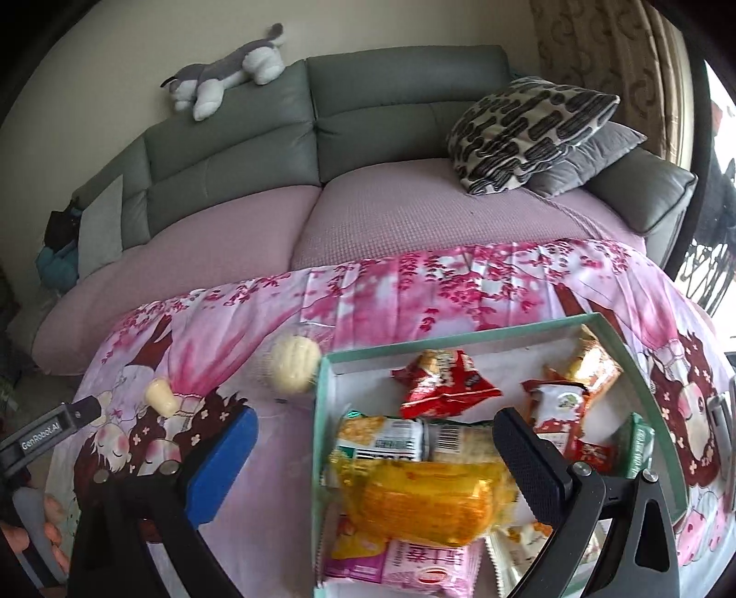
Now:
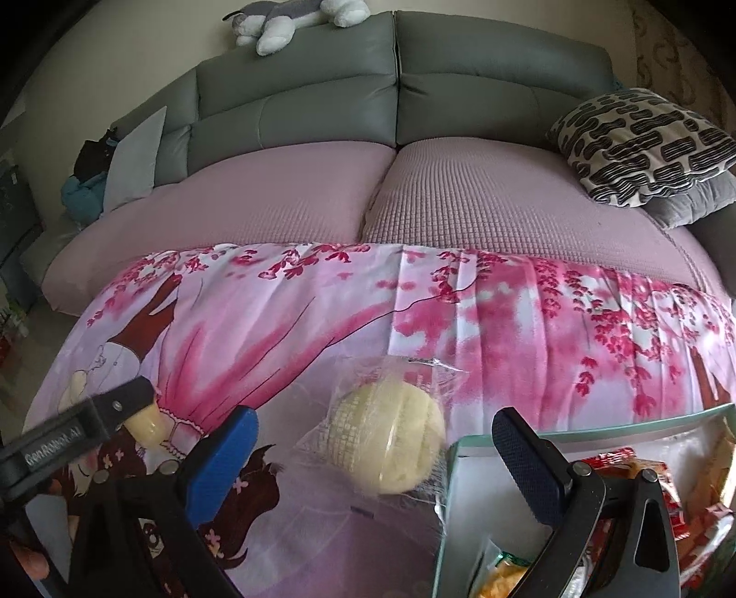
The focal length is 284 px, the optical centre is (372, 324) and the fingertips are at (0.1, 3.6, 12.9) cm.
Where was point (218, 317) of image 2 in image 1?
[201, 334]
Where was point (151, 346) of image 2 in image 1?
[160, 360]
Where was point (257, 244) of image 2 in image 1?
[219, 286]
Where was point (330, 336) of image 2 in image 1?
[268, 329]
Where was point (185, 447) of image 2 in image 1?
[191, 408]
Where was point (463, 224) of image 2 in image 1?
[360, 242]
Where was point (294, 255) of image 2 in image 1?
[244, 288]
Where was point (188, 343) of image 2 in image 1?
[184, 353]
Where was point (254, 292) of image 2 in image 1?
[222, 315]
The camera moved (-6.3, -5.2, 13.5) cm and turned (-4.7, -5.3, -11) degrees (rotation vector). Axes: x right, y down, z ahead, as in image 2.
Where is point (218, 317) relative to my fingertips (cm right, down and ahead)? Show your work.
In image 1: (201, 334)
Lens distortion: too large to triangulate
Depth ≈ 22.2 cm
Right of the camera ≈ -13.6 cm
Down from the camera ≈ -0.6 cm
Offset = (right, down, depth) − fingertips = (-13.6, -0.6, 22.2) − (0.1, 3.6, 12.9) = (-13.7, -4.2, 9.3) cm
Between the fingers? no
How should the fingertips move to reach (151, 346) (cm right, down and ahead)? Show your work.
In image 1: (160, 360)
Lens distortion: too large to triangulate
Depth ≈ 20.3 cm
Right of the camera ≈ -20.6 cm
Down from the camera ≈ 2.0 cm
Offset = (right, down, depth) − fingertips = (-20.6, 2.0, 20.3) − (0.1, 3.6, 12.9) = (-20.7, -1.6, 7.4) cm
Between the fingers? no
